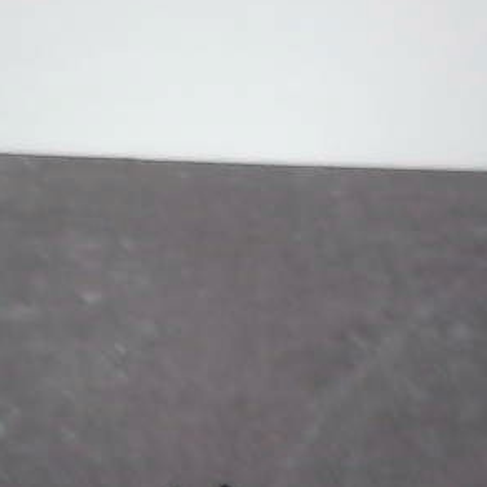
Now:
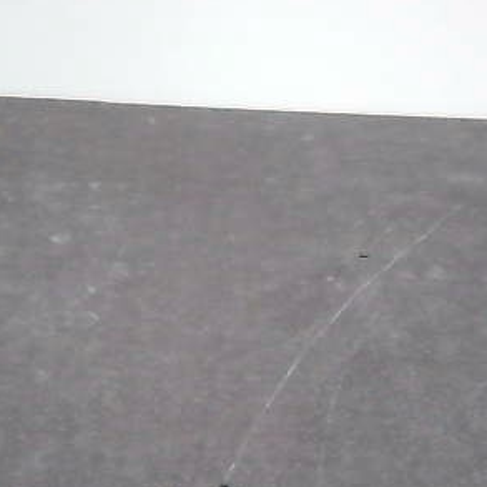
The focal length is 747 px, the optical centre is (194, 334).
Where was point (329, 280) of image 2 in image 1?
[354, 339]
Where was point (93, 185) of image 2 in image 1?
[125, 243]
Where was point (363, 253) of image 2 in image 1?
[387, 311]
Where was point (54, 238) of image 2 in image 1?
[86, 297]
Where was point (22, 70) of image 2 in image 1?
[60, 130]
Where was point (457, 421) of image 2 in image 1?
[477, 486]
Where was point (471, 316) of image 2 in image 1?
out of view
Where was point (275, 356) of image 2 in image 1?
[296, 417]
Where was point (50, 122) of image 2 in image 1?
[86, 179]
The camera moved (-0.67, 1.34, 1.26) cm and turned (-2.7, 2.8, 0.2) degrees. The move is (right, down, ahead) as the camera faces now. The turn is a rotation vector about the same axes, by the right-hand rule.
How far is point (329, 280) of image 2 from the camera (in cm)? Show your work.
In image 1: (354, 339)
Lens distortion: small
With the camera's turn undone = (354, 339) rotated by (2.7, -2.8, -0.2) degrees = (316, 303)
Disparity in y = 303 − 280 = 23 px
Pixels from centre = 303 − 334 = -31 px
Depth = (focal length × move down − pixels from centre × move ahead) / disparity = (747 × 1.34 − (-31) × 1.26) / 23 = (1000.98 − (-39.06)) / 23 = 1040.04 / 23 = 45.2 cm
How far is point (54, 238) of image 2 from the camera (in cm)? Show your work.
In image 1: (86, 297)
Lens distortion: small
With the camera's turn undone = (86, 297) rotated by (2.7, -2.8, -0.2) degrees = (48, 262)
Disparity in y = 262 − 238 = 24 px
Pixels from centre = 262 − 334 = -72 px
Depth = (focal length × move down − pixels from centre × move ahead) / disparity = (747 × 1.34 − (-72) × 1.26) / 24 = (1000.98 − (-90.72)) / 24 = 1091.7 / 24 = 45.5 cm
